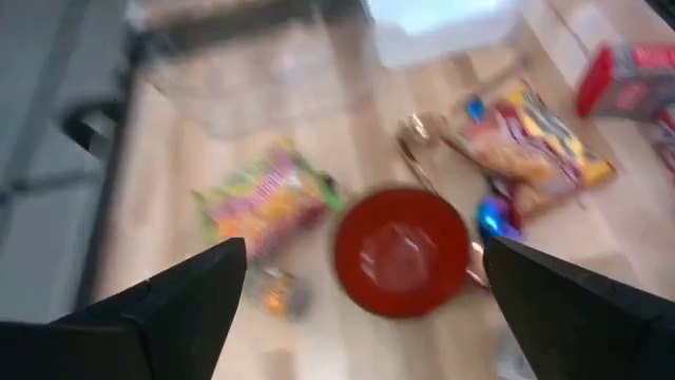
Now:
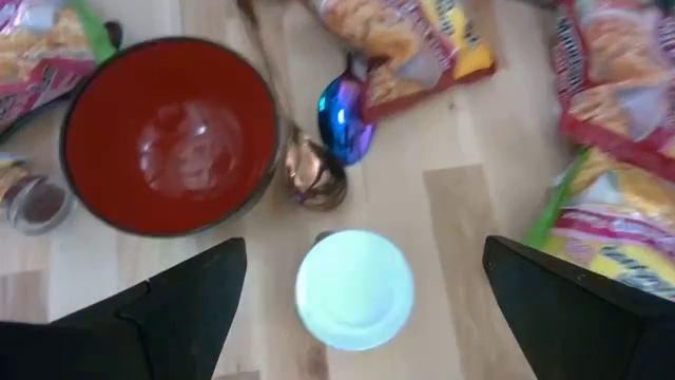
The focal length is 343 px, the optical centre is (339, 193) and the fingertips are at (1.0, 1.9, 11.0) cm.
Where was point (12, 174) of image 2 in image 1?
[284, 281]
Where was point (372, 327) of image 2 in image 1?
out of view
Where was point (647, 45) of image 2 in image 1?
out of view
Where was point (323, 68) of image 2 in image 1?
[470, 188]
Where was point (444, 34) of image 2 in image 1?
[569, 157]
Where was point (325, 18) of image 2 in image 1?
[476, 157]
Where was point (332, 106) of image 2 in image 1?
[487, 216]
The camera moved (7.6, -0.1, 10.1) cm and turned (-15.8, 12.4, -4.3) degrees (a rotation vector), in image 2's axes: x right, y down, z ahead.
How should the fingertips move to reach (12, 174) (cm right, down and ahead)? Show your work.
In image 1: (284, 281)
Lens distortion: small
With the camera's turn undone = (284, 281) rotated by (15.8, -12.4, 4.3) degrees = (203, 179)
Parallax in x = 203 - 12 = 191 px
Pixels from centre = 203 - 339 = -136 px
Depth = (focal length * move right - pixels from centre * move ahead) / parallax = (343 * 7.6 - (-136) * 10.1) / 191 = (2606.8 - (-1373.6)) / 191 = 3980.4 / 191 = 20.8 cm
Right of the camera ~ -20.2 cm
Down from the camera ~ -1.2 cm
From the fingertips = (right, down, depth) - fingertips = (-20.2, -1.2, 20.8) - (1.0, 1.9, 11.0) = (-21.2, -3.1, 9.8) cm
Would the fingertips close on that exact spot? no
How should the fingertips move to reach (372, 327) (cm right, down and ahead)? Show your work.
In image 1: out of view, so can't triangulate
Estimated depth ~ 12.4 cm
Right of the camera = (x - centre x) * depth / focal length = (372 - 339) * 12.4 / 343 = 1.2 cm
Down from the camera = (y - centre y) * depth / focal length = (327 - 193) * 12.4 / 343 = 4.8 cm
From the fingertips = (right, down, depth) - fingertips = (1.2, 4.8, 12.4) - (1.0, 1.9, 11.0) = (0.2, 2.9, 1.4) cm
Would the fingertips close on that exact spot? no
